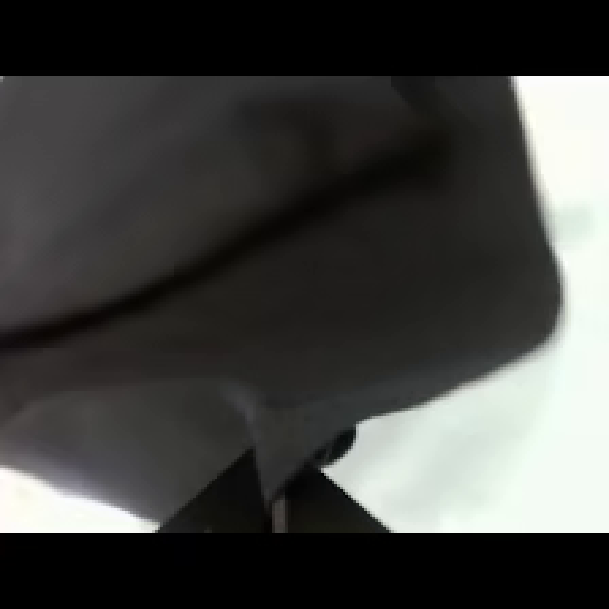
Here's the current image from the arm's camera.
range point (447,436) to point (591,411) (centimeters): 6.1
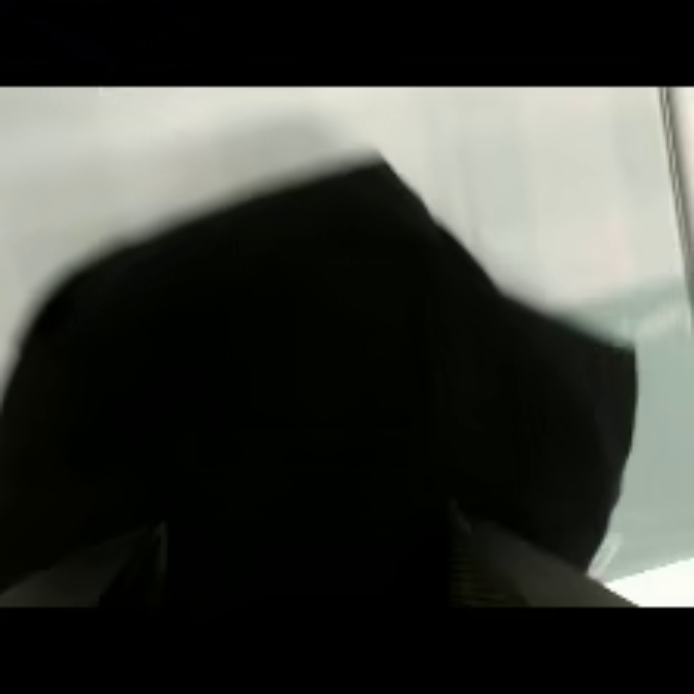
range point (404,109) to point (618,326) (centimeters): 14.3
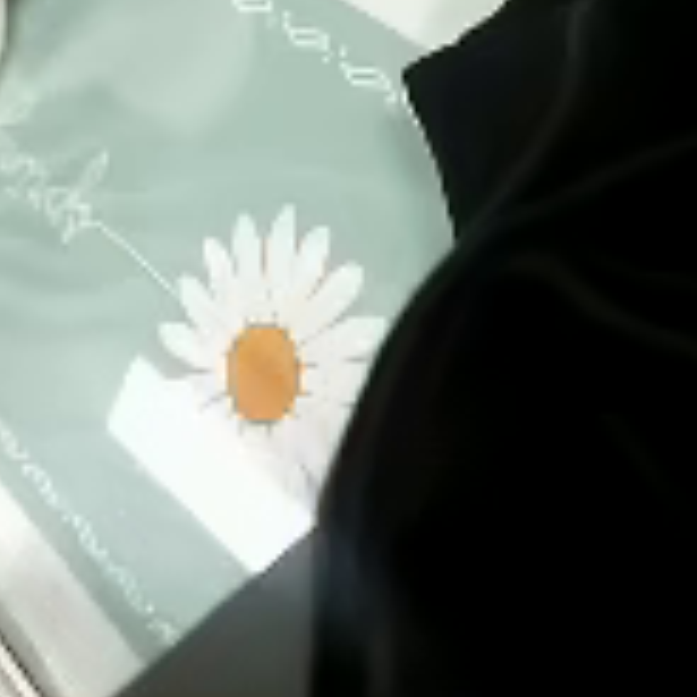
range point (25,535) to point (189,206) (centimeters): 18.8
